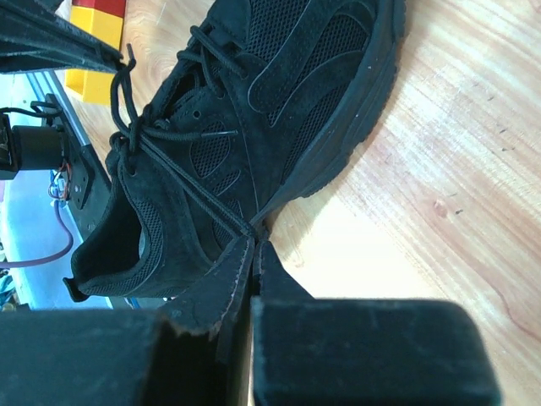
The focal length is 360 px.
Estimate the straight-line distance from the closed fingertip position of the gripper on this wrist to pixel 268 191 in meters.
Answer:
0.061

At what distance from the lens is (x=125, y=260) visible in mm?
242

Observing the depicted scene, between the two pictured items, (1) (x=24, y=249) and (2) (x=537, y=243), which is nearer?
(2) (x=537, y=243)

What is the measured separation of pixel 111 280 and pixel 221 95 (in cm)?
13.8

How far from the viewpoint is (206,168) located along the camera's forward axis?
191 mm

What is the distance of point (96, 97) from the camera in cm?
40.7

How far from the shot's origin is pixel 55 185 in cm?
55.1

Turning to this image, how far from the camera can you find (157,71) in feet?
1.164

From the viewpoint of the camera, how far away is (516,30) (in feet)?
0.510

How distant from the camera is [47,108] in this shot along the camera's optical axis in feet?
1.819

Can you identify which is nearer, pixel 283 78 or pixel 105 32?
pixel 283 78

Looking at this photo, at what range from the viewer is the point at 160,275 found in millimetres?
225

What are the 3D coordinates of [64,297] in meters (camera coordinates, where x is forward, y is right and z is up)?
(0.619, -0.353, -0.162)

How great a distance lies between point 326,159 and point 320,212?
0.045 meters

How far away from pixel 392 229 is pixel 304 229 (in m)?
0.063

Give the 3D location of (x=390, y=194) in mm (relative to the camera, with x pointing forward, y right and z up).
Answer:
(203, 67, 5)

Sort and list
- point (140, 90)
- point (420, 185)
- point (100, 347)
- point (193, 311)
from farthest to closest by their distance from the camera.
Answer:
point (140, 90)
point (420, 185)
point (193, 311)
point (100, 347)

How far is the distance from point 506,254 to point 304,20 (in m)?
0.141

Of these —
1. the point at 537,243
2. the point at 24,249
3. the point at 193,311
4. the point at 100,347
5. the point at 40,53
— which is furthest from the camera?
the point at 24,249

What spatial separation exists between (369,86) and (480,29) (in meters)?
0.054

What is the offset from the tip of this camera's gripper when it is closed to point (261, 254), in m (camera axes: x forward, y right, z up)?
(-0.030, 0.003, 0.000)

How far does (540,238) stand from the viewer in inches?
6.17

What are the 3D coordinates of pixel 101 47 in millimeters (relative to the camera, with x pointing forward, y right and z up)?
(223, -105, 96)

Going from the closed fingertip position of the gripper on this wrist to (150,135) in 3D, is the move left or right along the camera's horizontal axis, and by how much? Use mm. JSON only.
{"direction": "left", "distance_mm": 56}

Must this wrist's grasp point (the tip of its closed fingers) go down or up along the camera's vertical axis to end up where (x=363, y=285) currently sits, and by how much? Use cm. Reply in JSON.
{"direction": "down", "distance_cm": 3.3}

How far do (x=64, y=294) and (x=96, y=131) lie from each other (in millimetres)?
318

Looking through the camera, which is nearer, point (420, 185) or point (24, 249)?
point (420, 185)
